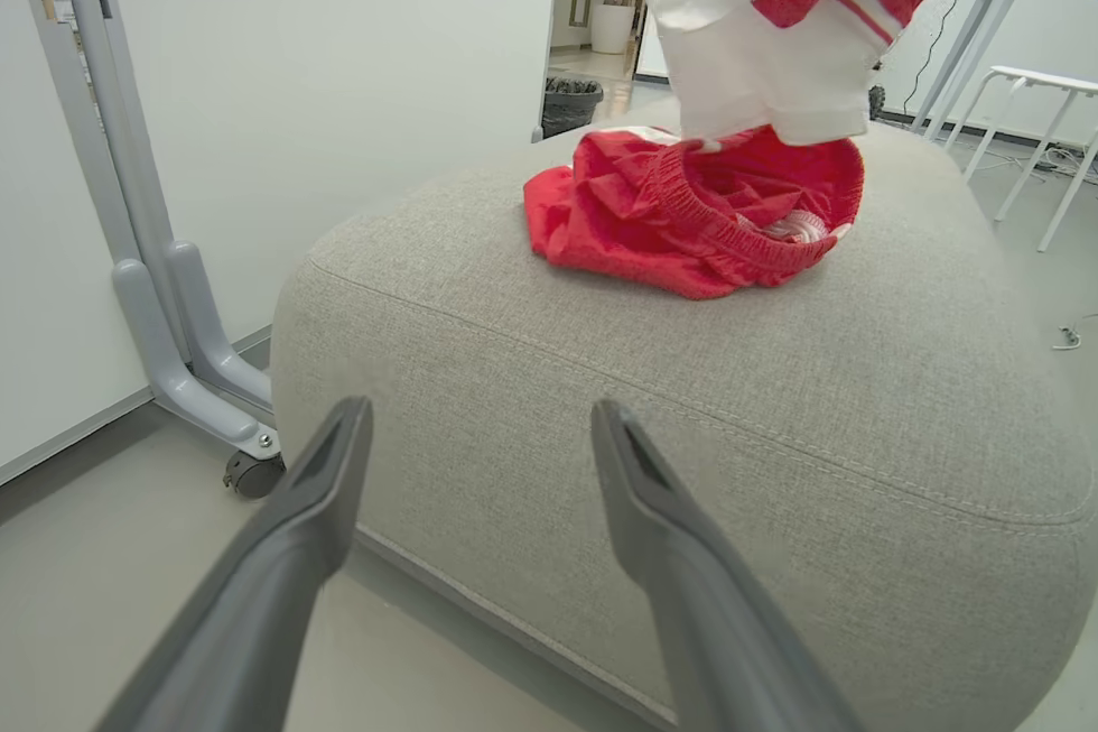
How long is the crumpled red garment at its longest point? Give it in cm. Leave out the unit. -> 21.4
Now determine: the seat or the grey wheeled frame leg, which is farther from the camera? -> grey wheeled frame leg
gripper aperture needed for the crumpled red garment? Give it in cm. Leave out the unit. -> 9.1
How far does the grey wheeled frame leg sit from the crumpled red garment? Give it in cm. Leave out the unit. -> 58.6
